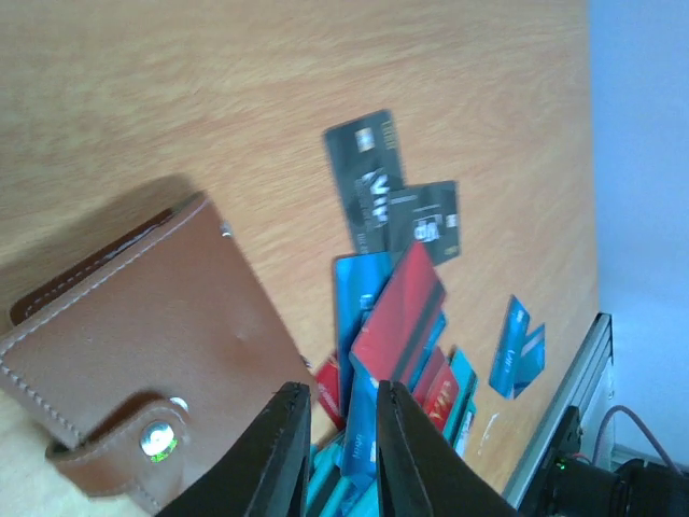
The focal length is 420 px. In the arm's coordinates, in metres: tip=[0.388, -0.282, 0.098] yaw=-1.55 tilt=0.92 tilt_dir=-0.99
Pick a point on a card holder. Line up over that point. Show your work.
Card holder: at (152, 350)
Where the gripper would land: (191, 350)
Error right in the picture ~ -0.013 m
Error up in the picture ~ 0.002 m
Picture right, in the arm's axes = (cos(yaw), sin(yaw)) = (cos(-1.55), sin(-1.55)) = (0.021, -1.000)
Picture up, in the arm's axes = (-sin(yaw), cos(yaw)) = (1.000, 0.021)
Move = error right * picture right + error up * picture up = -0.013 * (0.021, -1.000) + 0.002 * (1.000, 0.021) = (0.002, 0.013) m
New position = tip + move = (0.388, -0.282) + (0.002, 0.013) = (0.390, -0.269) m
Distance to move = sqrt(0.002**2 + 0.013**2) = 0.013 m
Already lined up (within 0.02 m)? 0.013 < 0.02, so yes
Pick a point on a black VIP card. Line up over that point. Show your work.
Black VIP card: at (362, 145)
Where the gripper would land: (191, 350)
Error right in the picture ~ 0.099 m
Error up in the picture ~ 0.089 m
Picture right, in the arm's axes = (cos(yaw), sin(yaw)) = (cos(-1.55), sin(-1.55)) = (0.021, -1.000)
Picture up, in the arm's axes = (-sin(yaw), cos(yaw)) = (1.000, 0.021)
Move = error right * picture right + error up * picture up = 0.099 * (0.021, -1.000) + 0.089 * (1.000, 0.021) = (0.091, -0.097) m
New position = tip + move = (0.388, -0.282) + (0.091, -0.097) = (0.479, -0.379) m
Distance to move = sqrt(0.091**2 + (-0.097)**2) = 0.133 m
Already lined up (within 0.02 m)? 0.133 >= 0.02, so no
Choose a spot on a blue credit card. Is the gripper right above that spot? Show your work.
Blue credit card: at (362, 275)
Where the gripper would land: (191, 350)
Error right in the picture ~ 0.103 m
Error up in the picture ~ 0.021 m
Picture right, in the arm's axes = (cos(yaw), sin(yaw)) = (cos(-1.55), sin(-1.55)) = (0.021, -1.000)
Picture up, in the arm's axes = (-sin(yaw), cos(yaw)) = (1.000, 0.021)
Move = error right * picture right + error up * picture up = 0.103 * (0.021, -1.000) + 0.021 * (1.000, 0.021) = (0.023, -0.103) m
New position = tip + move = (0.388, -0.282) + (0.023, -0.103) = (0.411, -0.385) m
Distance to move = sqrt(0.023**2 + (-0.103)**2) = 0.106 m
Lined up (within 0.02 m)? 0.106 >= 0.02, so no
